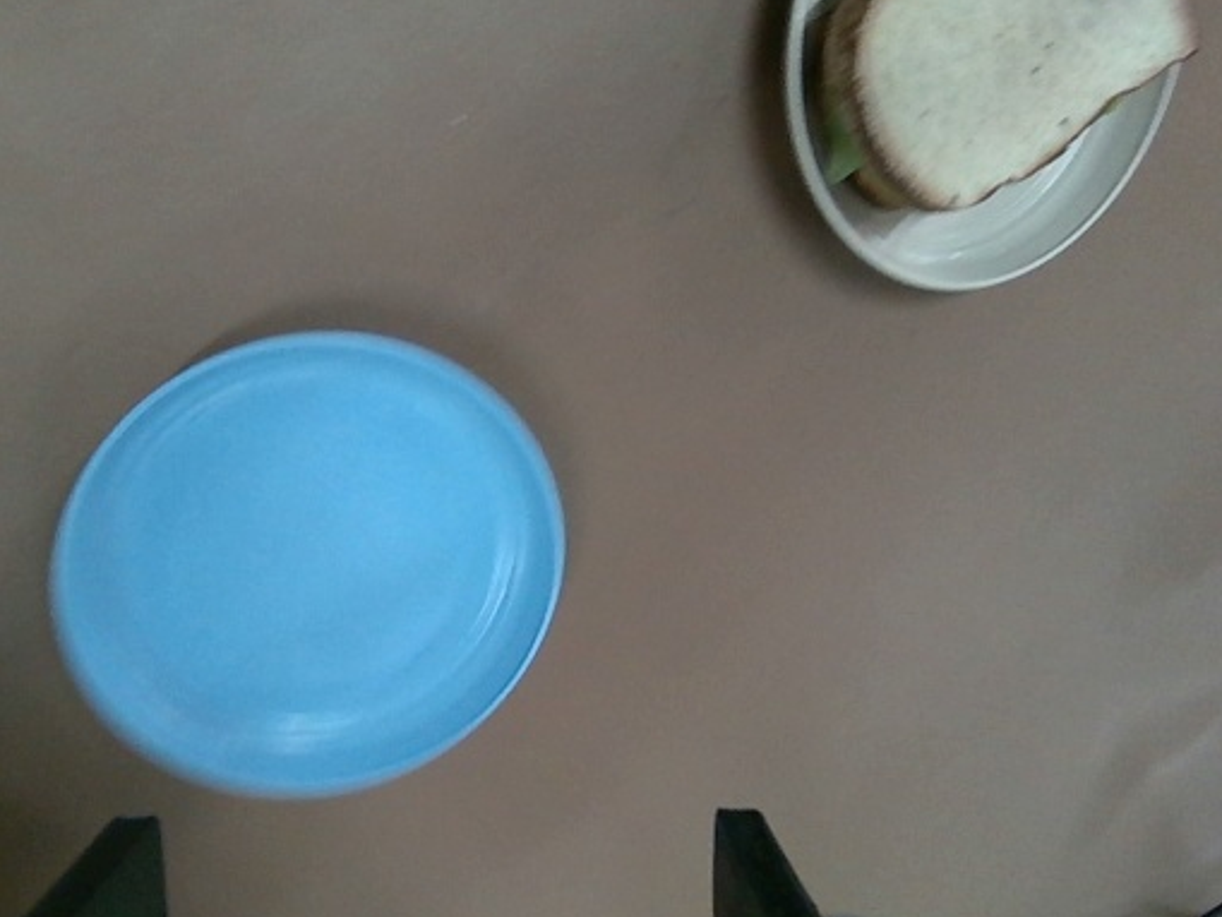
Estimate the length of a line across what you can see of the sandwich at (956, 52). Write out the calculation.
True span ≈ 15.2 cm
Edge pixels: (819, 52), (1189, 52)
Apparent span = 1189 − 819 = 370 px
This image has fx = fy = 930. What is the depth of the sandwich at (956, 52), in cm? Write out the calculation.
Distance = focal length × true span ÷ apparent span = 930 × 15.2 ÷ 370 = 38.2 cm
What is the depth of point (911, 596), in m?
0.502
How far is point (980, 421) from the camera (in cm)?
47.8
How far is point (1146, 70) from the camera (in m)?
0.371
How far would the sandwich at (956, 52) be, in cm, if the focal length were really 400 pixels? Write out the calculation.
Distance = focal length × true span ÷ apparent span = 400 × 15.2 ÷ 370 = 16.4 cm
